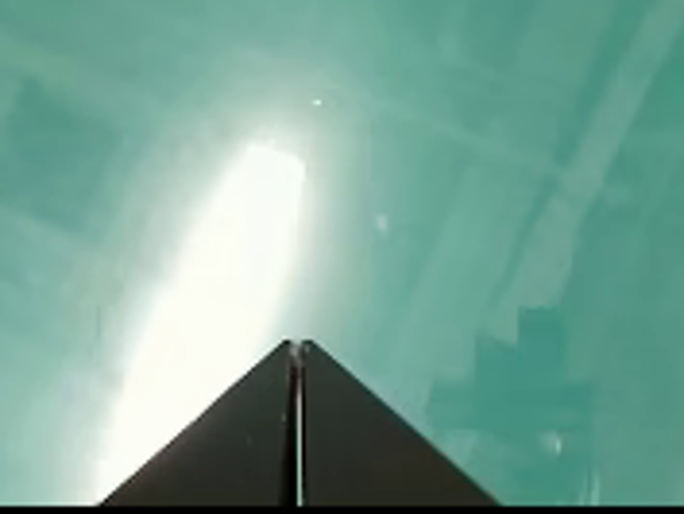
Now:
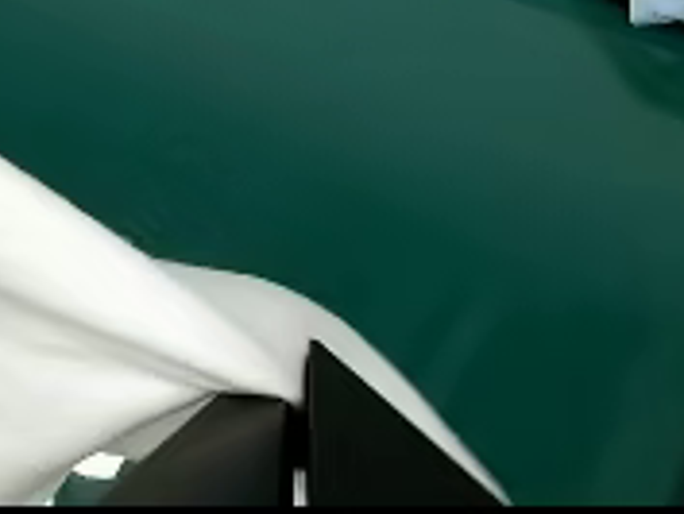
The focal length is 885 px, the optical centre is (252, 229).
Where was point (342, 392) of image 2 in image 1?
on the gripper
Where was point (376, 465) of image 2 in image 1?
on the gripper
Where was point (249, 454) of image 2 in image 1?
on the gripper
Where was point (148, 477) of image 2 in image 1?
on the gripper
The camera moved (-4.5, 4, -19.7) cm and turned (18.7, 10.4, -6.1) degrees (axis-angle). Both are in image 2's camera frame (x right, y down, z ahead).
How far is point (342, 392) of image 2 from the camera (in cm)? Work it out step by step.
Same point in image 1: it moves with the camera, so can't triangulate
Depth ≈ 13.8 cm
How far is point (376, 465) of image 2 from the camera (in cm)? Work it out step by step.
Same point in image 1: it moves with the camera, so can't triangulate
Depth ≈ 11.3 cm
